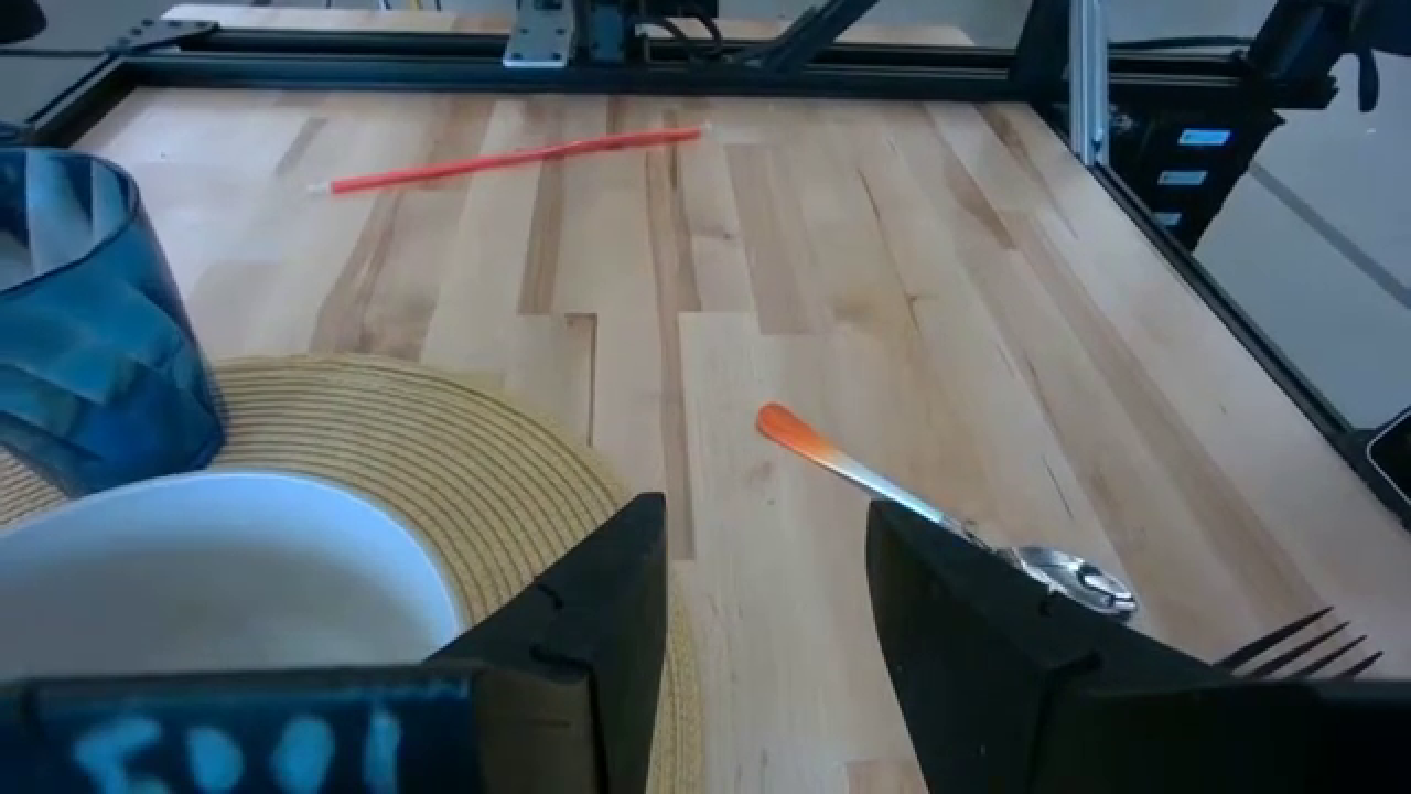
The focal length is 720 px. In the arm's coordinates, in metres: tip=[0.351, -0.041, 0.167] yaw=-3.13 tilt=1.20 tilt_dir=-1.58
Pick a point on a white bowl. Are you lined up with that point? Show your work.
White bowl: pixel (199, 576)
Spot straight below the gripper: below the picture
Offset right in the picture ≈ -0.171 m
Offset up in the picture ≈ 0.066 m
Picture right, in the arm's axes = (cos(yaw), sin(yaw)) = (cos(-3.13), sin(-3.13)) = (-1.000, -0.012)
Picture up, in the arm's axes = (-sin(yaw), cos(yaw)) = (0.012, -1.000)
Move = offset right × picture right + offset up × picture up = -0.171 × (-1.000, -0.012) + 0.066 × (0.012, -1.000) = (0.172, -0.064) m
Target = tip + move = (0.351, -0.041) + (0.172, -0.064) = (0.523, -0.105) m
Length of the move = √(0.172² + (-0.064)²) = 0.184 m
Lined up (within 0.02 m)? 0.184 ≥ 0.02, so no
